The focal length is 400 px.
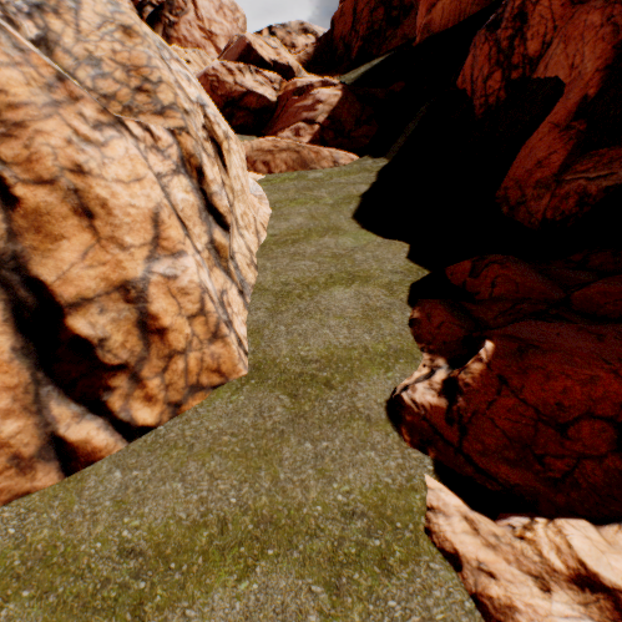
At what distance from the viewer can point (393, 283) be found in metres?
10.6

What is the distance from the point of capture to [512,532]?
553 centimetres

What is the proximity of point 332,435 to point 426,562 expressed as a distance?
2148mm

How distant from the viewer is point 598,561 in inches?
197

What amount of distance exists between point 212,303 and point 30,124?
4160 mm

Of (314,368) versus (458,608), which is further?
(314,368)

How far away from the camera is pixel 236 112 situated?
87.4 ft

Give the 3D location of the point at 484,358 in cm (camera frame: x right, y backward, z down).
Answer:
(282, -682, 76)

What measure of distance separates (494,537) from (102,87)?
34.4 ft

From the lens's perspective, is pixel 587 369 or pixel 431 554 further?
pixel 587 369

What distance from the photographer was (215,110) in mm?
11360

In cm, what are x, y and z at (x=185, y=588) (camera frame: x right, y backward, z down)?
(-156, -498, 338)

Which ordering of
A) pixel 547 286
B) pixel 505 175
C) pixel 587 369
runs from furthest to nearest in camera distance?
pixel 505 175 → pixel 547 286 → pixel 587 369

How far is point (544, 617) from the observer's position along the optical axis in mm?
4717

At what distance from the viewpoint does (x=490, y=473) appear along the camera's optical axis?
6285 mm

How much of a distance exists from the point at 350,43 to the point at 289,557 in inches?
2102

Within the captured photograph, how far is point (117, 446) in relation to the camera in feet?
21.3

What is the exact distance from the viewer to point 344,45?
153ft

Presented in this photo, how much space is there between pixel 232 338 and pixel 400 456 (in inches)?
147

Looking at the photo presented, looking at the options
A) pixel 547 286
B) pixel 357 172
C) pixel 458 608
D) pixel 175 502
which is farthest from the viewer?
pixel 357 172

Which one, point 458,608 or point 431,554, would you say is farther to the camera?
point 431,554

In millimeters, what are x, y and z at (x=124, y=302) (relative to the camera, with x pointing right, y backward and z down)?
(-3196, -6582, -160)

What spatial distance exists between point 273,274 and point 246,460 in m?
5.69
